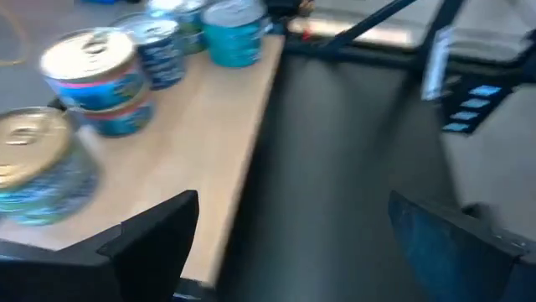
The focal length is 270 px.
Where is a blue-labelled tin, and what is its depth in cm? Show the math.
Location: (115, 122)
Edge pixels: (94, 127), (154, 105)
Size in pixels = sqrt((154 - 94)^2 + (127 - 105)^2) = 64 px
True size ≈ 6.9 cm
Depth = focal length * true size / size in pixels = 270 * 6.9 / 64 = 29.1 cm
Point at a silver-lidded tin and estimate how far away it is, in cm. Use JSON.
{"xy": [47, 164], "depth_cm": 20.4}
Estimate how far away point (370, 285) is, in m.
0.36
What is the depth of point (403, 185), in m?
0.46
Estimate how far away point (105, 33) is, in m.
0.28
